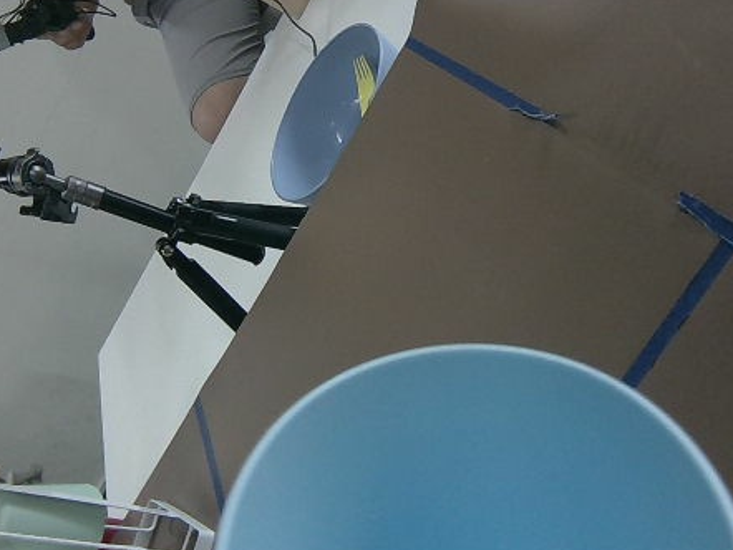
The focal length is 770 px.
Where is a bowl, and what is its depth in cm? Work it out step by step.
Pixel: (324, 113)
Endpoints: (279, 196), (370, 27)
Size in pixels = √((370 − 279)² + (196 − 27)²) = 192 px
Real size ≈ 19.7 cm
Depth = focal length × real size / size in pixels = 770 × 19.7 / 192 = 79.0 cm
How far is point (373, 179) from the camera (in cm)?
63.6
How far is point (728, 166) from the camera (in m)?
0.370
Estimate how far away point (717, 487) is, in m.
0.173
